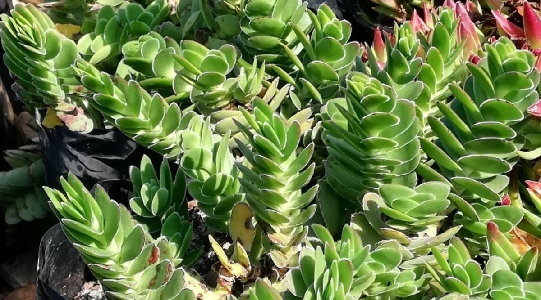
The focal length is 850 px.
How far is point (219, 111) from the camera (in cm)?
63.4
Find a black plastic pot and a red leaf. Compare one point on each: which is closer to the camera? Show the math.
Black plastic pot: pixel (89, 154), depth ≈ 76.9 cm
Red leaf: pixel (378, 45), depth ≈ 66.6 cm
Depths: 66.6 < 76.9
Closer: red leaf
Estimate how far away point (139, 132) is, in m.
0.595
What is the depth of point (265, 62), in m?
0.683
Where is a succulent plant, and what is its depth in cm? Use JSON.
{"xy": [277, 180], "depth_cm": 51.7}
